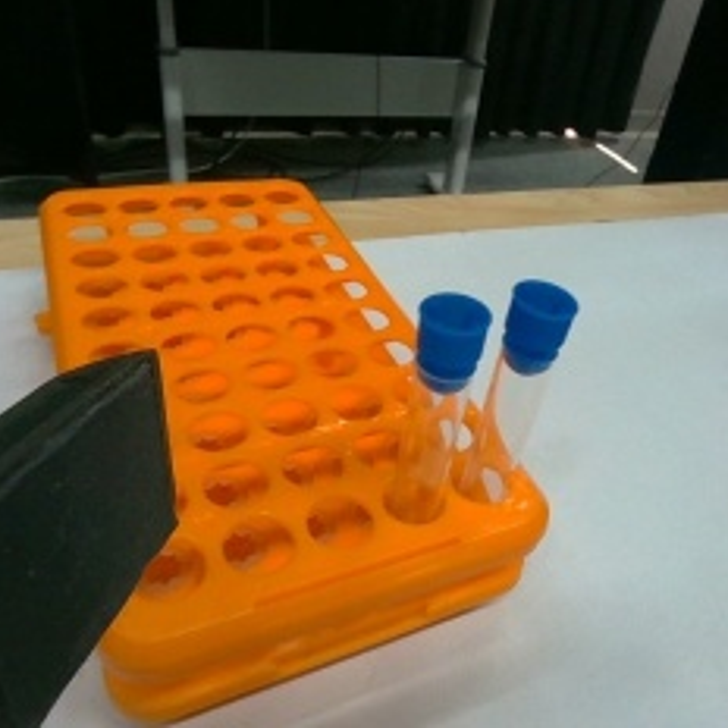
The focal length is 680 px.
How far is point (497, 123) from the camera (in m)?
2.401
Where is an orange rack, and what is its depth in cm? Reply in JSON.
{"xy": [214, 274], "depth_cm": 28.2}
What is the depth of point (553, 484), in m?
0.276
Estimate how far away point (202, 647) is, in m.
0.158
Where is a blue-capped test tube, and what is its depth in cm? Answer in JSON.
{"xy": [544, 309], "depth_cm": 16.2}
